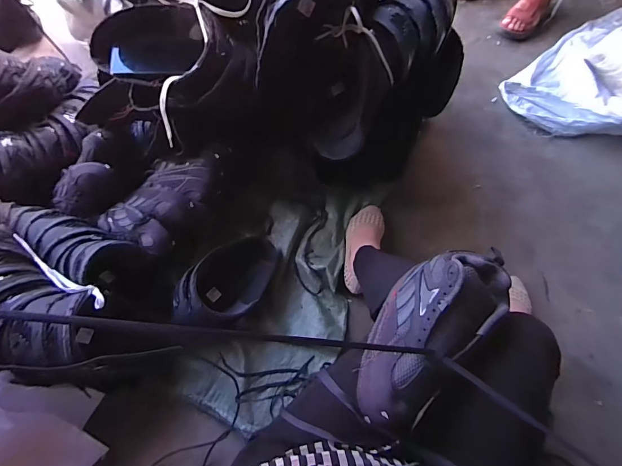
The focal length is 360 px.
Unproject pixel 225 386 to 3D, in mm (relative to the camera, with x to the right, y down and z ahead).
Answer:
(-191, 342, 809)

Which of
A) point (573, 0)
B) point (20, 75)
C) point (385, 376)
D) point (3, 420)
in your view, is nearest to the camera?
point (385, 376)

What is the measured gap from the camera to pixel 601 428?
31.12 inches

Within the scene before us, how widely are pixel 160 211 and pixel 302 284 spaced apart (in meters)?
0.375

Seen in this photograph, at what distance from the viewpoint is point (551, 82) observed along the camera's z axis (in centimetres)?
125.5

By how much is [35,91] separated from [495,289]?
1.038 m

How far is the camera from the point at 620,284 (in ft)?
3.217

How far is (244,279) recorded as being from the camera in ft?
2.938

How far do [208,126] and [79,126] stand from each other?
362 mm

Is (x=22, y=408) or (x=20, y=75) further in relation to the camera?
(x=20, y=75)

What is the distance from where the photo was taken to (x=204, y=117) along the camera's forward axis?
0.793 m

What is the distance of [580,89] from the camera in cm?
122.0

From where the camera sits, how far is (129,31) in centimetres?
67.7

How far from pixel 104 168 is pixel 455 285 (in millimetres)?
770

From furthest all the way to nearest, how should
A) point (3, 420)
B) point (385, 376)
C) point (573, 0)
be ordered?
point (573, 0), point (3, 420), point (385, 376)

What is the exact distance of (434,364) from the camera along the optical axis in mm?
425

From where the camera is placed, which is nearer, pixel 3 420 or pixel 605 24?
pixel 3 420

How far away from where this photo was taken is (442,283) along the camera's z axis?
1.430ft

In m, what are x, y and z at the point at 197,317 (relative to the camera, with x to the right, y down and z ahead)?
(-0.237, 0.178, 0.760)

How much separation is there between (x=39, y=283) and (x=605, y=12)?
6.723 ft

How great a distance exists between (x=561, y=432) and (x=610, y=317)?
398 mm

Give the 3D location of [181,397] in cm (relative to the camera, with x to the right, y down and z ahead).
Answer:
(-28.9, 36.7, 81.0)
